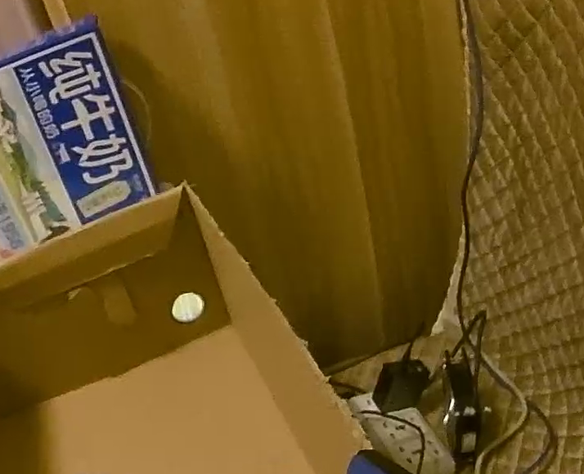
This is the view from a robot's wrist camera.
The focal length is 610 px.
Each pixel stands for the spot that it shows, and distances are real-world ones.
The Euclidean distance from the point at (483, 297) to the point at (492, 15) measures 36 centimeters.
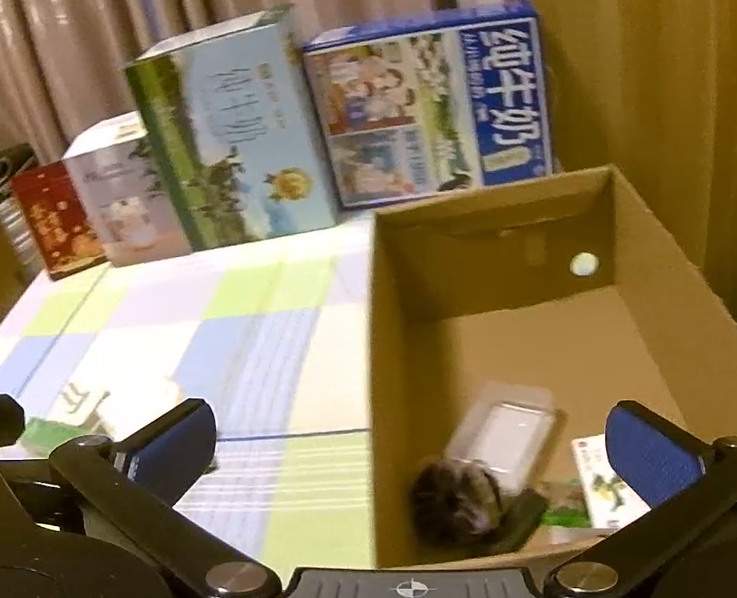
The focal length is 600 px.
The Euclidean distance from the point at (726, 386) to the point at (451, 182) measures 48 centimeters.
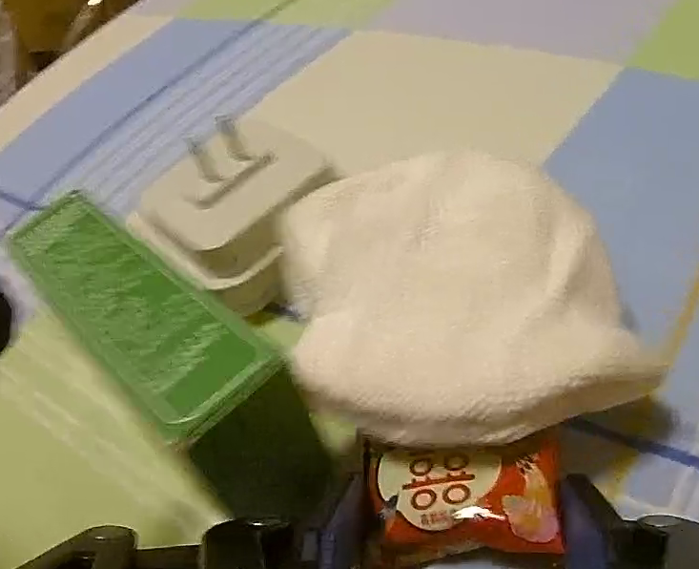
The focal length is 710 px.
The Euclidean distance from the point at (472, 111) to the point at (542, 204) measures 12 centimeters.
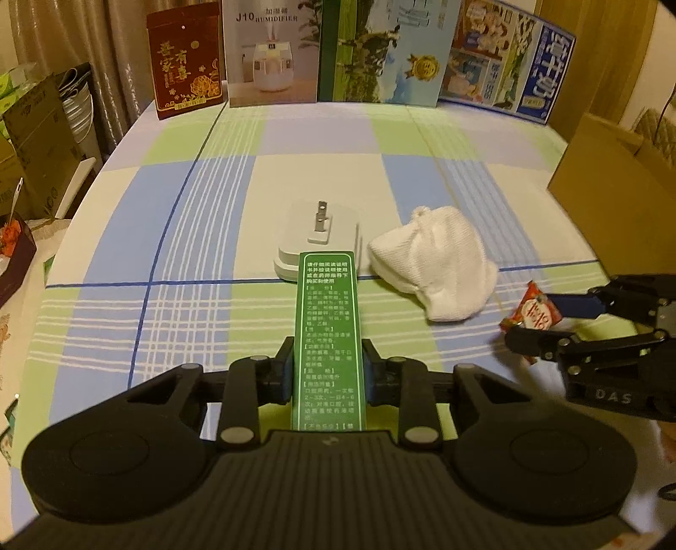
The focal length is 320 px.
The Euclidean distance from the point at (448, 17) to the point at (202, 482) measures 53 centimeters.
